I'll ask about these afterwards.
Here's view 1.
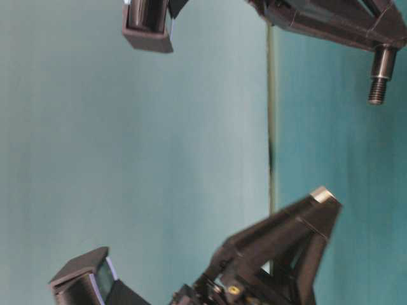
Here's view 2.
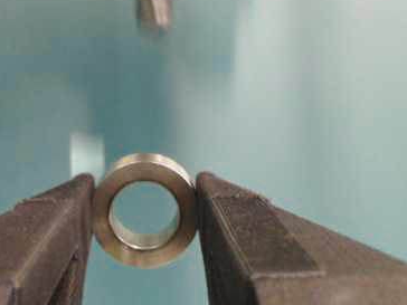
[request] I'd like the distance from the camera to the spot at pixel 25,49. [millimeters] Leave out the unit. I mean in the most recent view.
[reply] 258
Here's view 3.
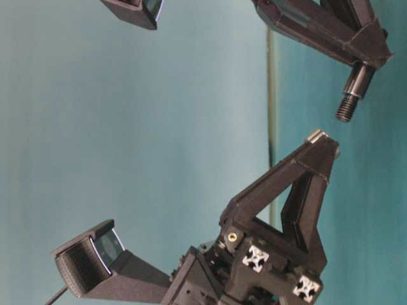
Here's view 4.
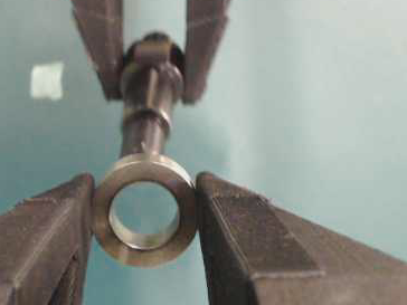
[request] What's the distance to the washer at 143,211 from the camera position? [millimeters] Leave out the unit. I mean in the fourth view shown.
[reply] 238
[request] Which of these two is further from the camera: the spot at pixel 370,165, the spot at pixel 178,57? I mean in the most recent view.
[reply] spot at pixel 370,165
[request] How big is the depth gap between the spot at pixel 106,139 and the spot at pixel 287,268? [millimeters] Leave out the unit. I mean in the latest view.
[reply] 163
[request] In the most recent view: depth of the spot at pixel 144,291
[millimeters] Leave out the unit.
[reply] 224
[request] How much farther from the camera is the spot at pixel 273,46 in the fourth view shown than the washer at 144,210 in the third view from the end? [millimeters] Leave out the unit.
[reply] 38
